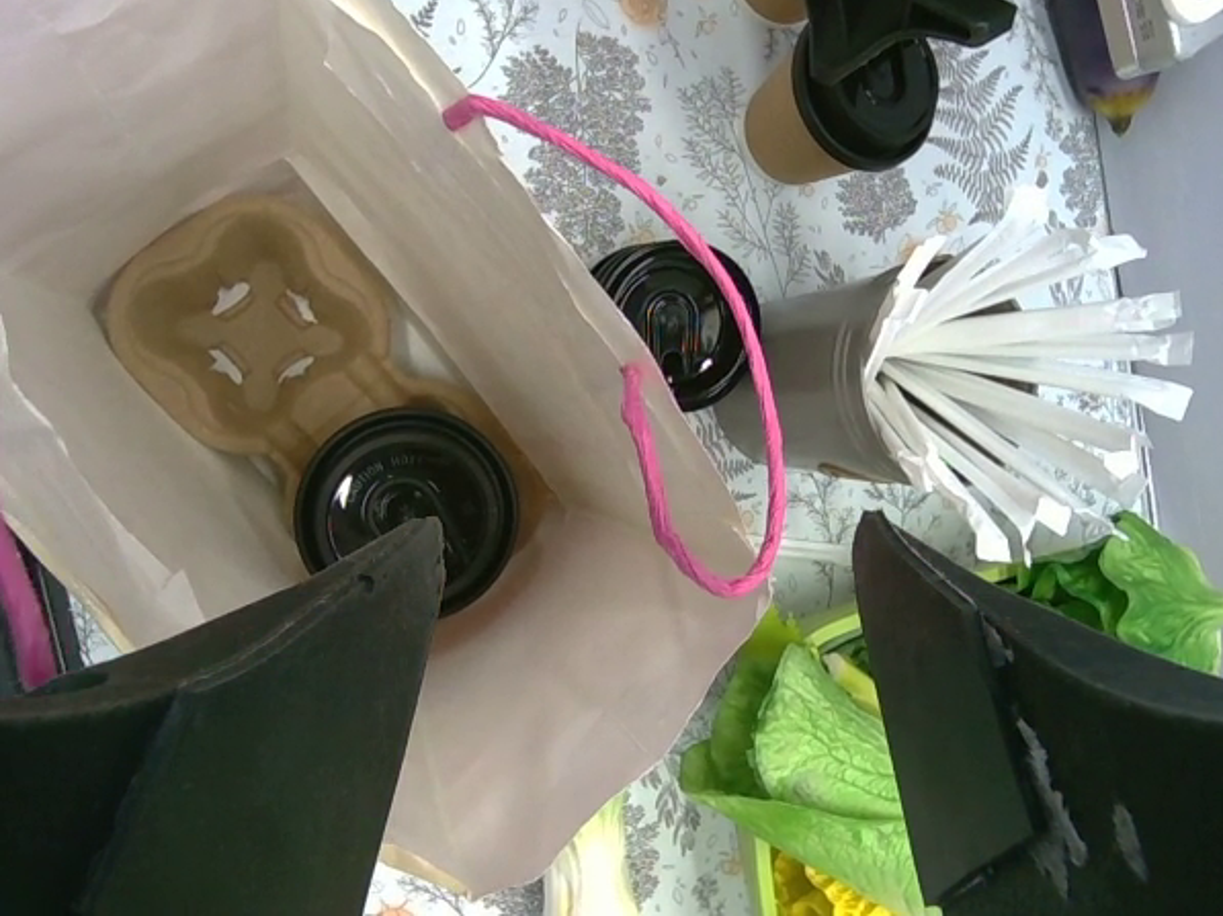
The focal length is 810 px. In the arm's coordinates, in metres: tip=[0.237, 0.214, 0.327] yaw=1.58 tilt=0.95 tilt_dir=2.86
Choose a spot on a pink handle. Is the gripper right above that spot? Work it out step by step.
Pink handle: at (472, 107)
Going straight down, the gripper lands at: (481, 487)
Offset right in the image ≈ -0.026 m
Offset up in the image ≈ 0.094 m
Image right, in the arm's axes = (cos(yaw), sin(yaw)) = (cos(1.58), sin(1.58)) = (-0.009, 1.000)
Image up, in the arm's axes = (-sin(yaw), cos(yaw)) = (-1.000, -0.009)
Move = offset right × image right + offset up × image up = -0.026 × (-0.009, 1.000) + 0.094 × (-1.000, -0.009) = (-0.094, -0.027) m
Target = tip + move = (0.237, 0.214) + (-0.094, -0.027) = (0.143, 0.187) m
Length of the move = √((-0.094)² + (-0.027)²) = 0.098 m
Lined up (within 0.02 m)? 0.098 ≥ 0.02, so no
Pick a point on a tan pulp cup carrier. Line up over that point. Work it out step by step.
Tan pulp cup carrier: at (248, 320)
Going straight down, the gripper lands at: (481, 487)
Offset right in the image ≈ -0.097 m
Offset up in the image ≈ 0.078 m
Image right, in the arm's axes = (cos(yaw), sin(yaw)) = (cos(1.58), sin(1.58)) = (-0.009, 1.000)
Image up, in the arm's axes = (-sin(yaw), cos(yaw)) = (-1.000, -0.009)
Move = offset right × image right + offset up × image up = -0.097 × (-0.009, 1.000) + 0.078 × (-1.000, -0.009) = (-0.077, -0.098) m
Target = tip + move = (0.237, 0.214) + (-0.077, -0.098) = (0.160, 0.116) m
Length of the move = √((-0.077)² + (-0.098)²) = 0.125 m
Lined up to begin with (within 0.02 m)? 0.125 ≥ 0.02, so no
